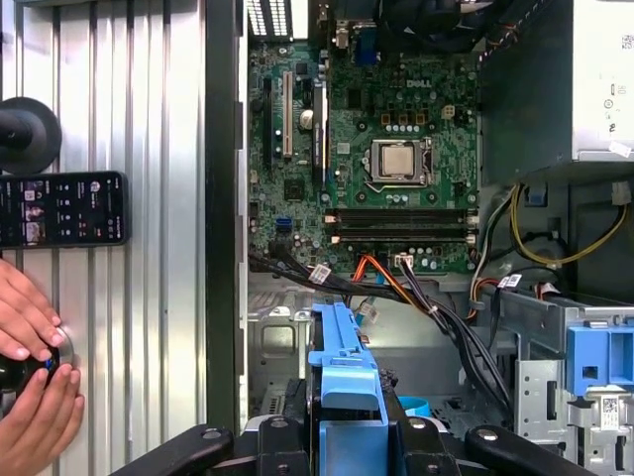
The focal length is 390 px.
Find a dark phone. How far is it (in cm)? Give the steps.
Position in the image: (50, 210)
Opposite edges: (62, 174), (65, 246)
Size in pixels = √((65 - 62)² + (246 - 174)²) = 72 px
Physical size ≈ 7.7 cm
Distance = focal length · physical size / size in pixels = 390 · 7.7 / 72 = 41.7 cm
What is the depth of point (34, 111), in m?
0.417
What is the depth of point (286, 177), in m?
0.413
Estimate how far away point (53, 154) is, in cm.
42.0
